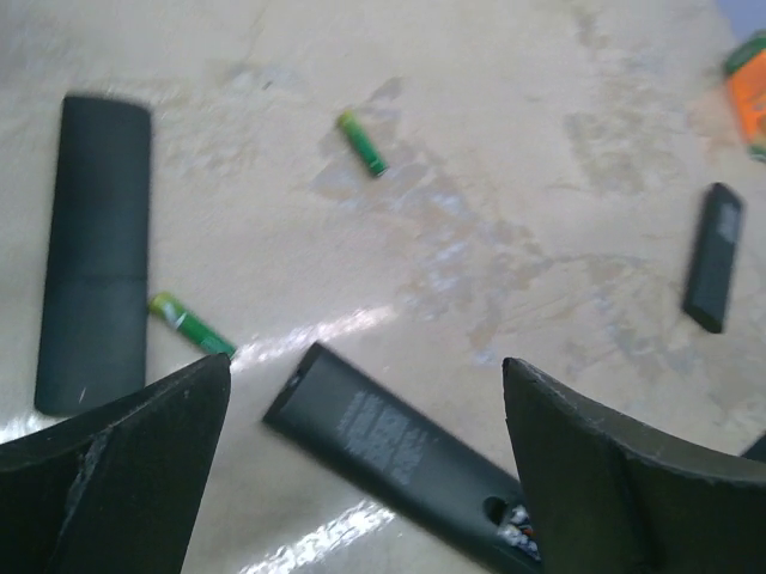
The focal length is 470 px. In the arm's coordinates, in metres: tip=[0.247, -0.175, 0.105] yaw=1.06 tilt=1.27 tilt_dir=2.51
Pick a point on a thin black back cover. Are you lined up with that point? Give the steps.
Thin black back cover: at (91, 361)
Going straight down, the gripper lands at: (310, 404)
Error right in the image ≈ -0.091 m
Error up in the image ≈ 0.011 m
Image right, in the arm's axes = (cos(yaw), sin(yaw)) = (cos(1.06), sin(1.06)) = (0.489, 0.872)
Image up, in the arm's axes = (-sin(yaw), cos(yaw)) = (-0.872, 0.489)
Move = error right · image right + error up · image up = -0.091 · (0.489, 0.872) + 0.011 · (-0.872, 0.489) = (-0.054, -0.074) m
Goal = tip + move = (0.247, -0.175) + (-0.054, -0.074) = (0.193, -0.249) m
Length of the move = √((-0.054)² + (-0.074)²) = 0.092 m
Lined up (within 0.02 m)? 0.092 ≥ 0.02, so no
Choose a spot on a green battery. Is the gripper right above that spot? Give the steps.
Green battery: at (163, 304)
Going straight down, the gripper lands at: (310, 404)
Error right in the image ≈ -0.069 m
Error up in the image ≈ 0.040 m
Image right, in the arm's axes = (cos(yaw), sin(yaw)) = (cos(1.06), sin(1.06)) = (0.489, 0.872)
Image up, in the arm's axes = (-sin(yaw), cos(yaw)) = (-0.872, 0.489)
Move = error right · image right + error up · image up = -0.069 · (0.489, 0.872) + 0.040 · (-0.872, 0.489) = (-0.069, -0.041) m
Goal = tip + move = (0.247, -0.175) + (-0.069, -0.041) = (0.178, -0.216) m
Length of the move = √((-0.069)² + (-0.041)²) = 0.080 m
Lined up (within 0.02 m)? 0.080 ≥ 0.02, so no
